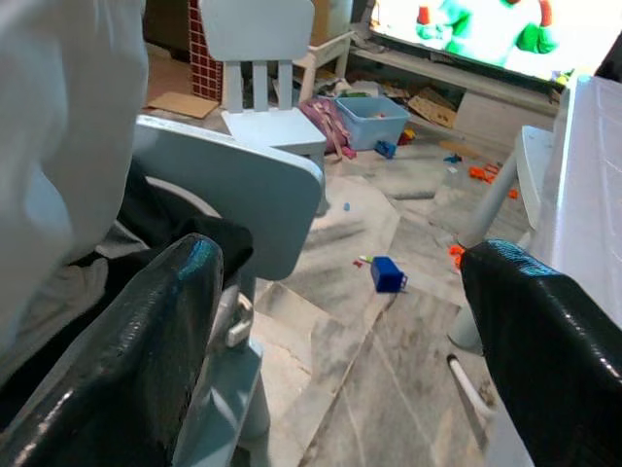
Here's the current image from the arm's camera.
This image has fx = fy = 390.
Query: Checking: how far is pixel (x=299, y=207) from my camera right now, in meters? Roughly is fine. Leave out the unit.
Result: 0.47
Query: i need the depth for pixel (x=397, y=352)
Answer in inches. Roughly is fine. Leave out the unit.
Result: 41
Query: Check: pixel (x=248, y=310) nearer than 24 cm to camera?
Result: no
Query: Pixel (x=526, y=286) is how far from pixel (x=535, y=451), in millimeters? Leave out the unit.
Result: 31
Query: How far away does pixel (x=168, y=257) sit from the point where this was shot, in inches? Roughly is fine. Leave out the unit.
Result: 3
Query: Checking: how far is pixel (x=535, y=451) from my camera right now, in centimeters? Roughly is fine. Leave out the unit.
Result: 7
